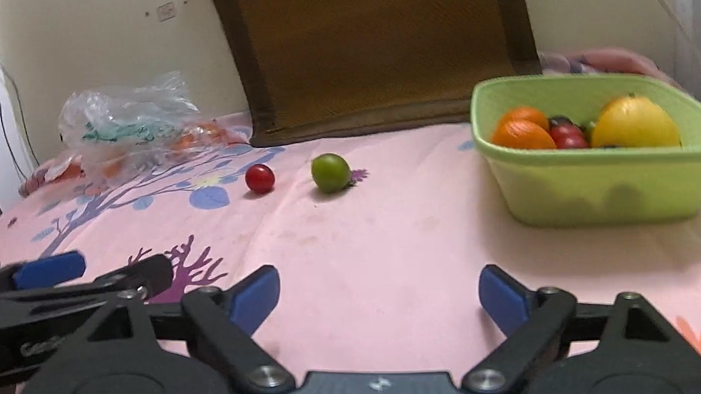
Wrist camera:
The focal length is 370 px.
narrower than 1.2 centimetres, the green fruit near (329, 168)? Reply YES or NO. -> NO
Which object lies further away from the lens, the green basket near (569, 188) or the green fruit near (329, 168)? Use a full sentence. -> In terms of distance to the camera, between the green basket near (569, 188) and the green fruit near (329, 168) the larger belongs to the green fruit.
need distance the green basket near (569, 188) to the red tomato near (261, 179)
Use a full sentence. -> The estimated distance from the red tomato near (261, 179) to the green basket near (569, 188) is 9.3 inches.
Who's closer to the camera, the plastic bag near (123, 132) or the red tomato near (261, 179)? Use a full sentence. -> Of the plastic bag near (123, 132) and the red tomato near (261, 179), the shallower in depth is the red tomato.
